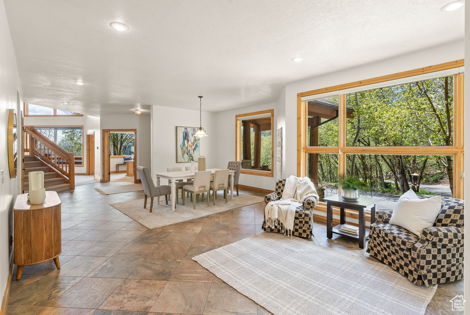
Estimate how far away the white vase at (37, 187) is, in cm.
250.2
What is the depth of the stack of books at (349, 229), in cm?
341.8
